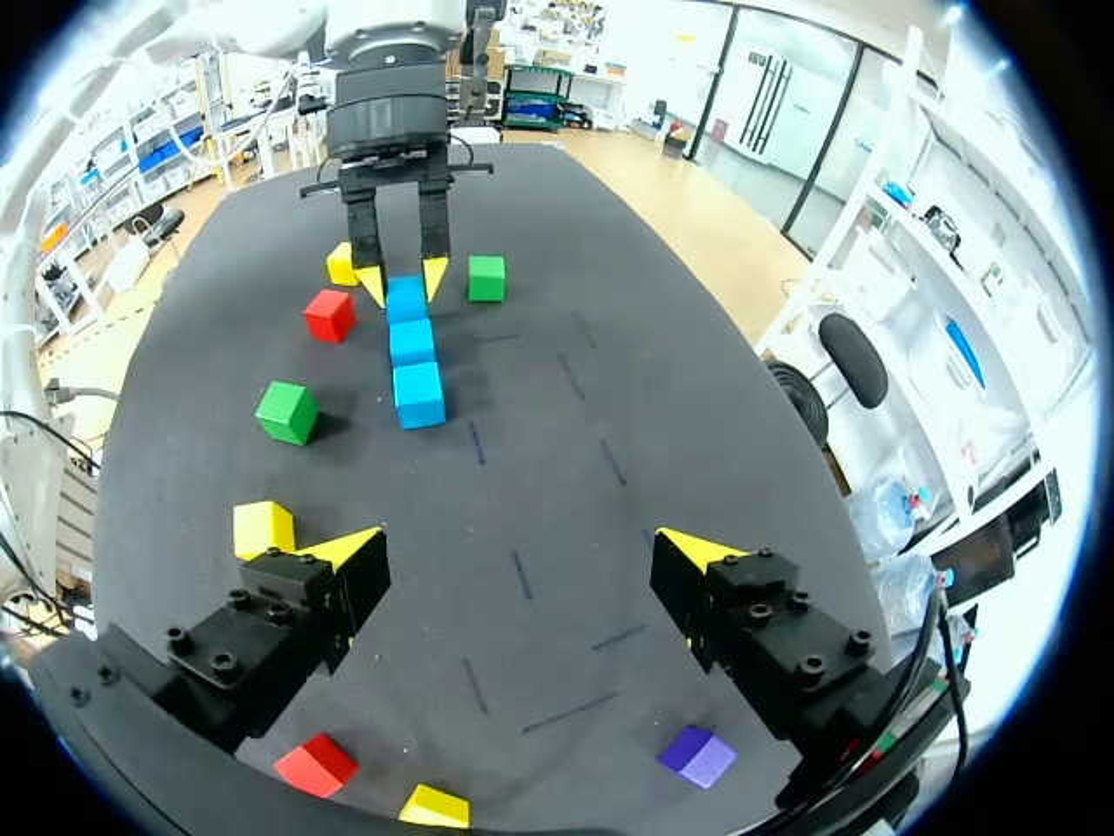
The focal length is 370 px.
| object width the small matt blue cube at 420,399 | 2.8 cm |
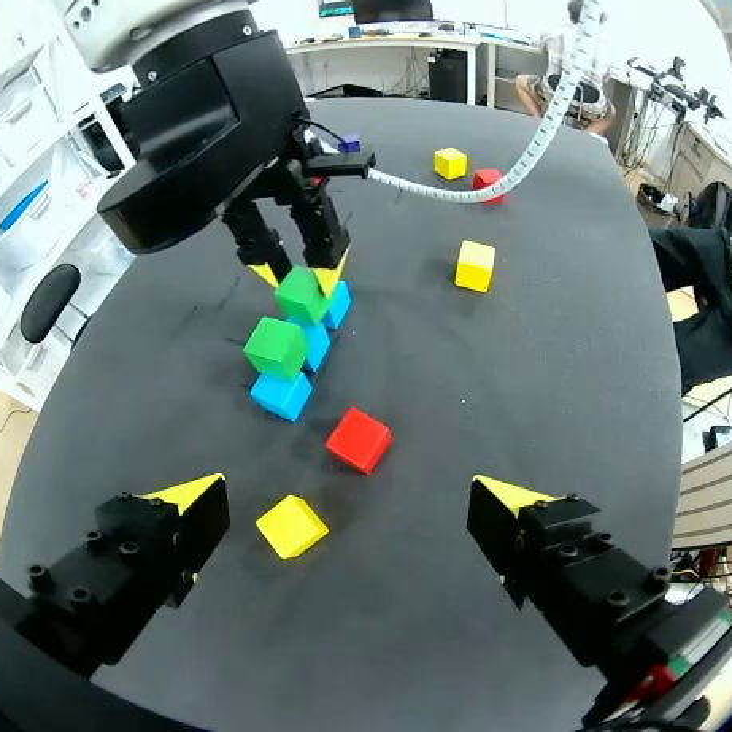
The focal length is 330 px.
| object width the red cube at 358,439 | 3.3 cm |
